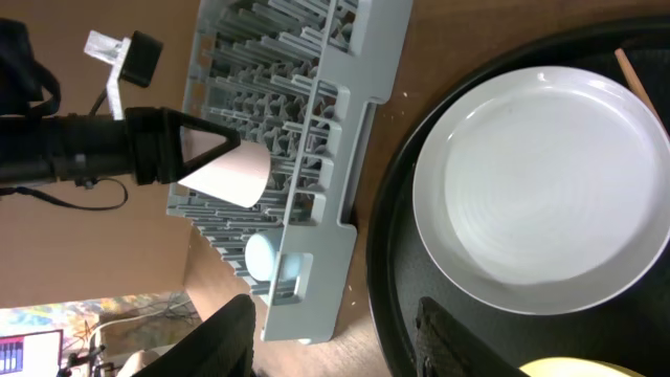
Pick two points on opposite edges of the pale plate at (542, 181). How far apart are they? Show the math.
Real size ≈ 18.0 cm
Edge pixels: (541, 67), (541, 313)
Size in the image = 313 − 67 = 246 px
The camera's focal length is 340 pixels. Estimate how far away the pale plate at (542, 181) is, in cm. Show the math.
Depth = focal length × real size ÷ size in the image = 340 × 18.0 ÷ 246 = 24.9 cm
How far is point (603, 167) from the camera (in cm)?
23.4
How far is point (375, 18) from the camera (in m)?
0.36
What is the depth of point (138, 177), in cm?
29.0
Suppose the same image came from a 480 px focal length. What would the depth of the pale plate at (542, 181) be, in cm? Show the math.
Depth = focal length × real size ÷ size in the image = 480 × 18.0 ÷ 246 = 35.1 cm
